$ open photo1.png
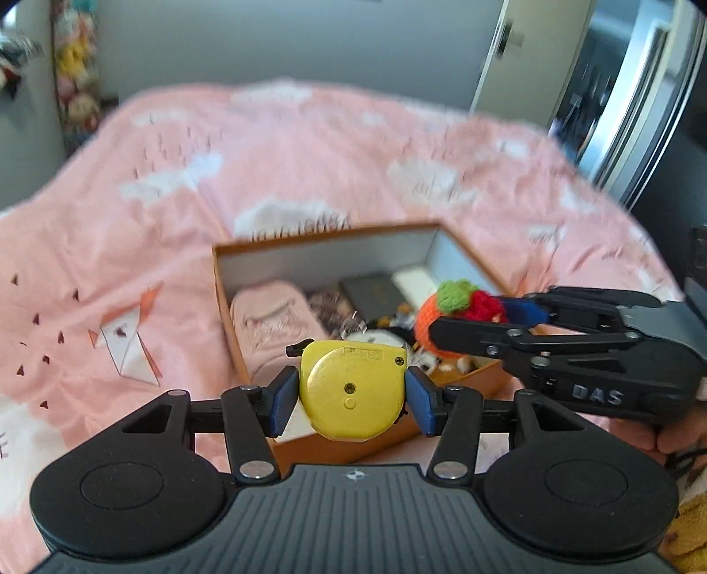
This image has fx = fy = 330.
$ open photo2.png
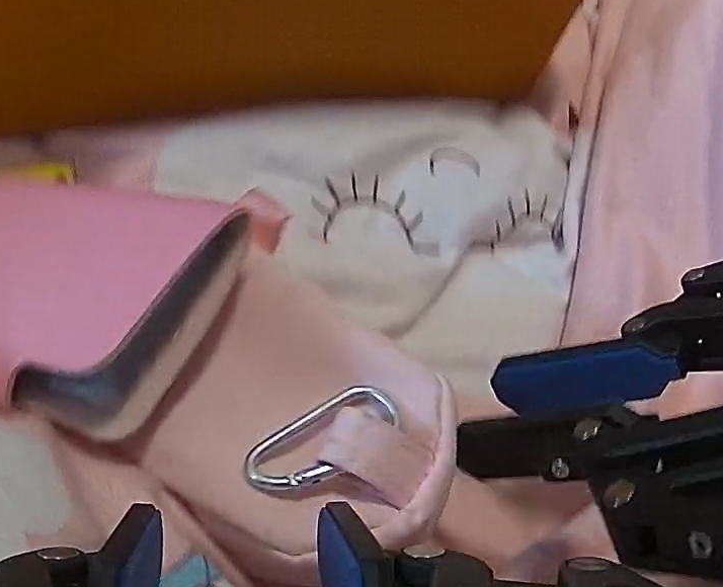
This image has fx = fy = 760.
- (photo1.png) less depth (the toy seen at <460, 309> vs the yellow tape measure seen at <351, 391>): the yellow tape measure
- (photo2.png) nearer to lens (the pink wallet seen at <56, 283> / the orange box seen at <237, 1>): the pink wallet
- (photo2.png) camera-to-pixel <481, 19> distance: 33.9 cm
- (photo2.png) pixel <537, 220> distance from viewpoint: 35.8 cm
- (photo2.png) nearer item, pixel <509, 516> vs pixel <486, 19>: pixel <509, 516>
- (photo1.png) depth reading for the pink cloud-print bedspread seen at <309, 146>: 52.8 cm
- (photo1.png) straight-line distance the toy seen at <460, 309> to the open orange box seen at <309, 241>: 23.0 cm
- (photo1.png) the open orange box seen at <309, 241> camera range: 36.3 cm
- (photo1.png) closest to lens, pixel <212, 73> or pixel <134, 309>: pixel <134, 309>
